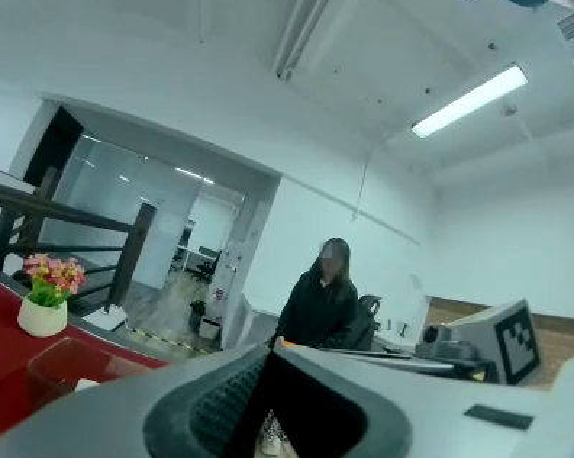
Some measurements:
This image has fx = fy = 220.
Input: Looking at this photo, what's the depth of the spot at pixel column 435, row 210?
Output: I'd say 3.26m.
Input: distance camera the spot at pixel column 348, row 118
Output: Close to 2.90m.
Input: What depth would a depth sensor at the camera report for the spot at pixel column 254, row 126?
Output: 2.46m.
